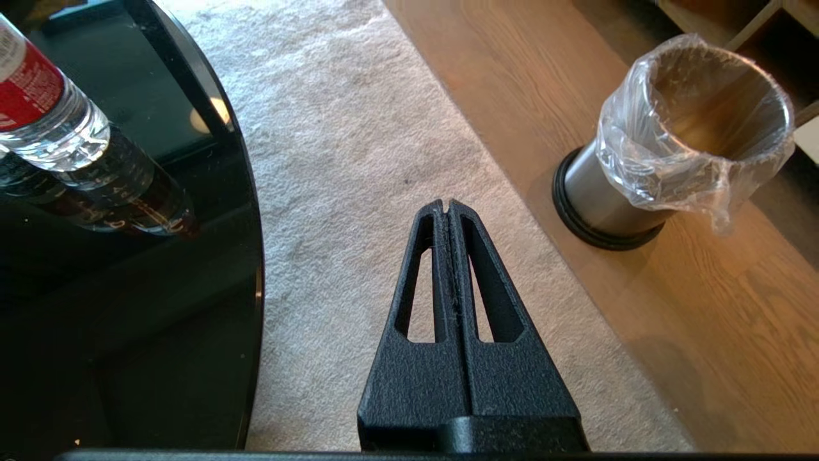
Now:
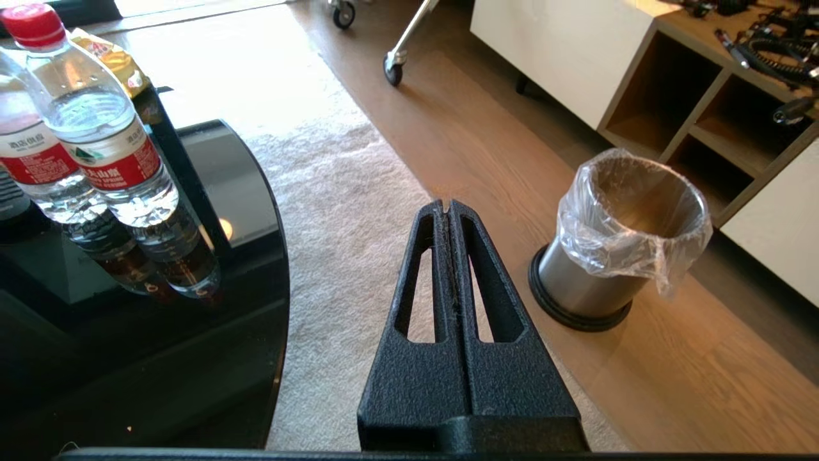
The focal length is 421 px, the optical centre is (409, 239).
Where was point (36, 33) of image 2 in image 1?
out of view
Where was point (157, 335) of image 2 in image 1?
[100, 321]
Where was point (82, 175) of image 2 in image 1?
out of view
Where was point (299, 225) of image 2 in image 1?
[291, 124]
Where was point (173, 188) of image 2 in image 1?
[95, 116]
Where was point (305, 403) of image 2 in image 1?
[308, 326]
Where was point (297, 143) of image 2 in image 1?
[284, 19]
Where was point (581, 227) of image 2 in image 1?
[628, 144]
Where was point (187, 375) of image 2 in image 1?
[142, 375]
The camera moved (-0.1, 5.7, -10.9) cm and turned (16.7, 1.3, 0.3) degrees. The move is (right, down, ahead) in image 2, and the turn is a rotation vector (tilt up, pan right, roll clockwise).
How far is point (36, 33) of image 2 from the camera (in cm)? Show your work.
Same point in image 1: out of view, so can't triangulate
Depth ≈ 29.6 cm
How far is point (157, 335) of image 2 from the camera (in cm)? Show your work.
Same point in image 1: (100, 321)
Lens distortion: small
Without the rotation = (100, 321) rotated by (-16.7, -1.3, -0.3) degrees = (50, 465)
Parallax in y = 465 − 335 = 130 px
Pixels from centre = 465 − 239 = 226 px
Depth = (focal length × move down − pixels from centre × move ahead) / parallax = (421 × 5.7 − 226 × (-10.9)) / 130 = (2399.7 − (-2463.4)) / 130 = 4863.1 / 130 = 37.4 cm
